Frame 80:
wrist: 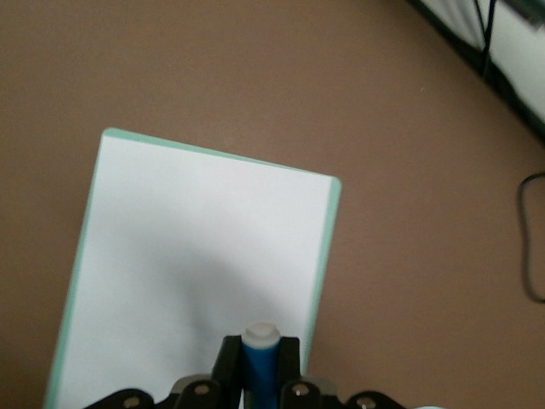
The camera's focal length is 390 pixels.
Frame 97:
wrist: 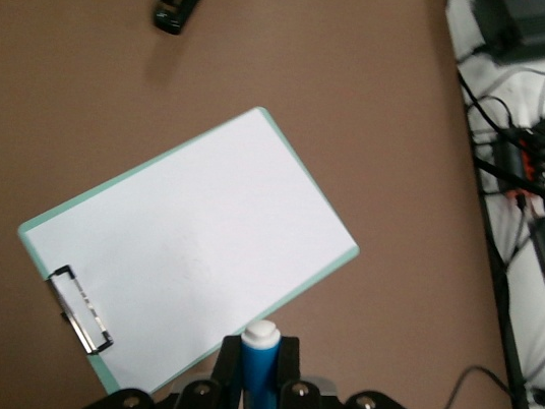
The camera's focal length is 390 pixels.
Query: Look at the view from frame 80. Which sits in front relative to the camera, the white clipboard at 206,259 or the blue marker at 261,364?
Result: The blue marker is closest.
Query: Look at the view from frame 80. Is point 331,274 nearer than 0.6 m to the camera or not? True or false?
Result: True
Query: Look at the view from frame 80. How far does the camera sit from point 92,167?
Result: Point 92,167 sits about 0.358 m away.
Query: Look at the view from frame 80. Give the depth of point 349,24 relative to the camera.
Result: It's 0.382 m away.
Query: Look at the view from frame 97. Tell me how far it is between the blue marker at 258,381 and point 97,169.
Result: It comes to 0.375 m.
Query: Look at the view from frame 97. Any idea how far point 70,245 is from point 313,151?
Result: I get 0.298 m.
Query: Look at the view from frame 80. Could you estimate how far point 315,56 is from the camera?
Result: 0.378 m, roughly.
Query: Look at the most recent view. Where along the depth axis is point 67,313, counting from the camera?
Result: Depth: 0.395 m.
